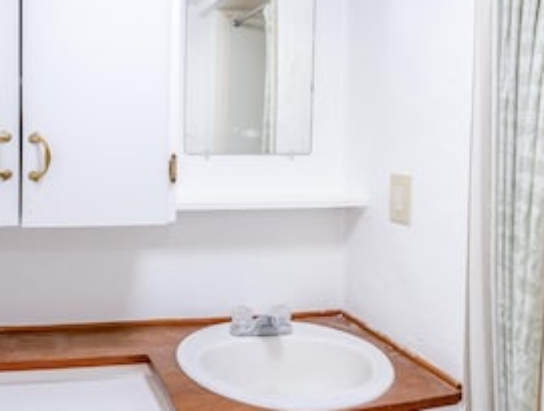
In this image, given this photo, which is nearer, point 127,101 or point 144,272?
point 127,101

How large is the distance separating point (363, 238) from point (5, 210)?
0.95m

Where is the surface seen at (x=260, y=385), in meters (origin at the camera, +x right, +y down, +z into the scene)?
(-0.03, 0.45, 2.25)

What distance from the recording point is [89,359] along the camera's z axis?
2.13 meters

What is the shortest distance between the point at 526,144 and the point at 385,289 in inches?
27.2

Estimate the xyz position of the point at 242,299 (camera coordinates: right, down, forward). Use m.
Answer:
(-0.08, 0.26, 2.51)

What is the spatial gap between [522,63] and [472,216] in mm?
336

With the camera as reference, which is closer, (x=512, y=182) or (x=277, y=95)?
(x=512, y=182)

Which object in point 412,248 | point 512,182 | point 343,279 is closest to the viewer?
point 512,182

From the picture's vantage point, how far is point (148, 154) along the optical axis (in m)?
2.06

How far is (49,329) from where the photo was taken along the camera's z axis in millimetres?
2334

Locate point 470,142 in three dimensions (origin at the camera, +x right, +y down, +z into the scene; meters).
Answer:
(0.42, -0.13, 1.92)

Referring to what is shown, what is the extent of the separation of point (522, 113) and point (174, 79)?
30.5 inches

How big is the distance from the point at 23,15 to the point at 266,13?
71 cm

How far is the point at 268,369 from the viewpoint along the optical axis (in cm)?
226

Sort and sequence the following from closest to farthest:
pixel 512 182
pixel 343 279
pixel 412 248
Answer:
pixel 512 182, pixel 412 248, pixel 343 279

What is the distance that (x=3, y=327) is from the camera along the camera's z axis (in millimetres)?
2304

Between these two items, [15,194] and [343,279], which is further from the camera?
[343,279]

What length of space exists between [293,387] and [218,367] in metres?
0.20

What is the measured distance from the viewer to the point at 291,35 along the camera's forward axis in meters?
2.51

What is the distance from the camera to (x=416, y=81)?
2150 millimetres

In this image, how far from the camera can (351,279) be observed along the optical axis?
2546mm

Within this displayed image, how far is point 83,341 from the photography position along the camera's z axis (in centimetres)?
226
